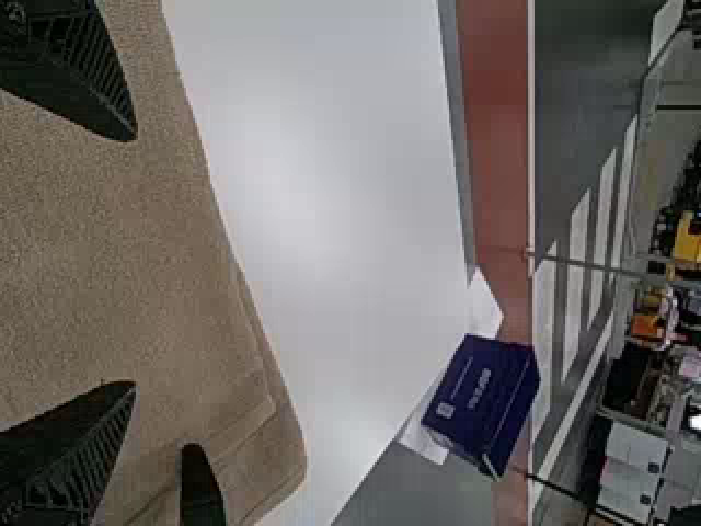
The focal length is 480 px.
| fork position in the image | not in view |
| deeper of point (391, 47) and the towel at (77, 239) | point (391, 47) |
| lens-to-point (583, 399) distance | 6.8 metres |
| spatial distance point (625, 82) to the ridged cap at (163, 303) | not in frame |
